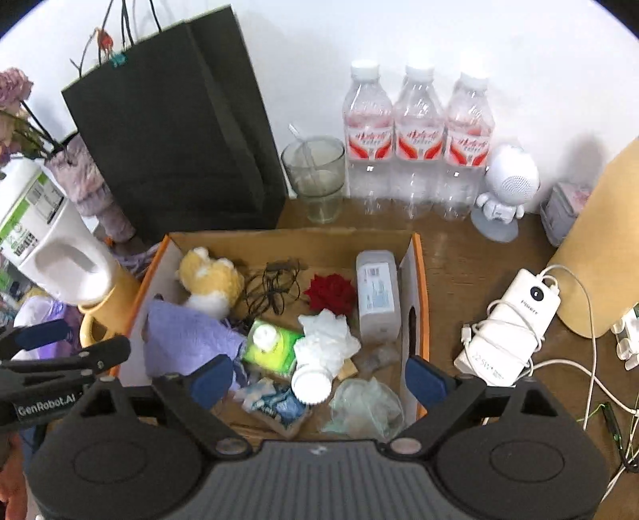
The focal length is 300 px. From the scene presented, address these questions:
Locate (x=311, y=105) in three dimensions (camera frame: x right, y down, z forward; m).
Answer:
(-0.011, -0.242, 0.342)

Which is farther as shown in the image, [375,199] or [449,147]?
[375,199]

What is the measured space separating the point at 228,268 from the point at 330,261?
126mm

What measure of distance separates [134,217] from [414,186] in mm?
441

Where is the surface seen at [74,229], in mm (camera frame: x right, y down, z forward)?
(-284, -68, 252)

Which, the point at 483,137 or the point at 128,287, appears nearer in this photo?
the point at 483,137

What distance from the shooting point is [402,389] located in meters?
0.282

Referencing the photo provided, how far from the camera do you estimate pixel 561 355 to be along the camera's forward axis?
275 millimetres

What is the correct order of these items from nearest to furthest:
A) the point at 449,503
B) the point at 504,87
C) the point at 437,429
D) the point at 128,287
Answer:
the point at 449,503
the point at 437,429
the point at 504,87
the point at 128,287

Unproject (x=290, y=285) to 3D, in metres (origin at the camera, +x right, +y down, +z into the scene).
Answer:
(-0.038, -0.003, 0.371)

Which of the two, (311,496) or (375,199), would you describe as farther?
(375,199)

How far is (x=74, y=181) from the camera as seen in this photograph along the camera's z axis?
0.340 m

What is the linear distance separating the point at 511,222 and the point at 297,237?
0.329 metres

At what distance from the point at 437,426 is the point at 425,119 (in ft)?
1.100

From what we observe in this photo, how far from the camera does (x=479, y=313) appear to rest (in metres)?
0.328

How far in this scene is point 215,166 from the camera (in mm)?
314

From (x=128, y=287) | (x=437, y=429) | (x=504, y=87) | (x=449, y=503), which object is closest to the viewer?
(x=449, y=503)

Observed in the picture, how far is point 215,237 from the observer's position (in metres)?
0.360

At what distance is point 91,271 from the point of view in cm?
32.2

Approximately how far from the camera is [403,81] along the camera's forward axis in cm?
28.3

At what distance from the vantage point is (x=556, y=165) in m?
0.317

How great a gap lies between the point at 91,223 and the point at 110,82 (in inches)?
19.67

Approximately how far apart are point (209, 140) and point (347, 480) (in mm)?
333
